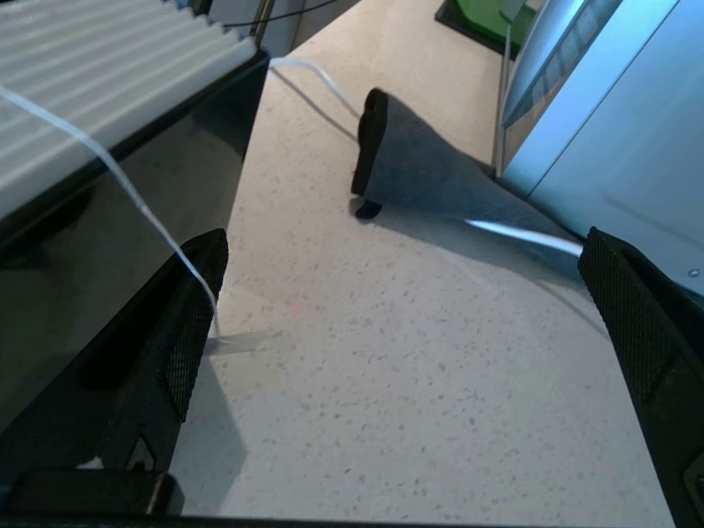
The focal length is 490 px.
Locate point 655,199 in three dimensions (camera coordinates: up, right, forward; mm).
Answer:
(53, 250, 390)

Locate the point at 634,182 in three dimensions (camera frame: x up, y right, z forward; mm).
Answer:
(66, 229, 386)

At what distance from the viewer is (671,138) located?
1.179ft

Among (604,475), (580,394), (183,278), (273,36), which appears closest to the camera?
(183,278)

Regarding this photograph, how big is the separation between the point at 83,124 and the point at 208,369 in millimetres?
161

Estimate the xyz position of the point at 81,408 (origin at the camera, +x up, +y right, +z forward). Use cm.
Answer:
(-2.1, -3.9, 7.1)

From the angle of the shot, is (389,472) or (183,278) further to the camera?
(389,472)

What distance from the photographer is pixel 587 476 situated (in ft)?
0.86

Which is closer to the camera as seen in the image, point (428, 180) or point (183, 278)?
point (183, 278)

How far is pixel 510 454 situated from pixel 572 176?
24.1 cm

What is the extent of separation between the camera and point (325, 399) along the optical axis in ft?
0.80

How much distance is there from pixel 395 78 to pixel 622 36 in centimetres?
26.7

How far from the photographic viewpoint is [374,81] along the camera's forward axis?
51.7 centimetres

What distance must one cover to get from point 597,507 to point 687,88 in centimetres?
29.0

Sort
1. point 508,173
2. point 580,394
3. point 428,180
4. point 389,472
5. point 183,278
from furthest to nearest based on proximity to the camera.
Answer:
1. point 508,173
2. point 428,180
3. point 580,394
4. point 389,472
5. point 183,278

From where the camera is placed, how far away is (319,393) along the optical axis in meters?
0.24

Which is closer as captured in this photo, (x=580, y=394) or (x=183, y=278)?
(x=183, y=278)

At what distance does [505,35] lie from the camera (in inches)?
29.23

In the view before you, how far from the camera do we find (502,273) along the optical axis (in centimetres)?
36.0

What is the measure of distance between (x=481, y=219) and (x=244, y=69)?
252mm

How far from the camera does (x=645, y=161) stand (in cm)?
37.4

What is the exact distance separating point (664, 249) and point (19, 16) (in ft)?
1.52

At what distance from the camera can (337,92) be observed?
0.41 meters
